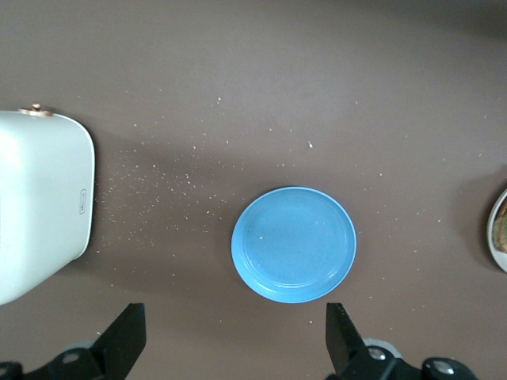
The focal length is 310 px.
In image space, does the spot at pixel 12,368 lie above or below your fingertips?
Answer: below
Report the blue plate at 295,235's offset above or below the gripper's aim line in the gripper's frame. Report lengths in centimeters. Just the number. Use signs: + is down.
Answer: 3.6
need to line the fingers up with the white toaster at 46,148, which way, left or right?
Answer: left
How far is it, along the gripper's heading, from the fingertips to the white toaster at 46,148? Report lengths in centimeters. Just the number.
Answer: 20.4
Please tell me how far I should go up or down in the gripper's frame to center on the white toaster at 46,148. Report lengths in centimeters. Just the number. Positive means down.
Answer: -9.8
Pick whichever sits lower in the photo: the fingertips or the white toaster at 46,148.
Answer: the fingertips
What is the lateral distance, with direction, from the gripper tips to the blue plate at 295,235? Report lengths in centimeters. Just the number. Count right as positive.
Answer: 7.3
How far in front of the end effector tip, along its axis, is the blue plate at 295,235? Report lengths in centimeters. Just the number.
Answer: 33.5
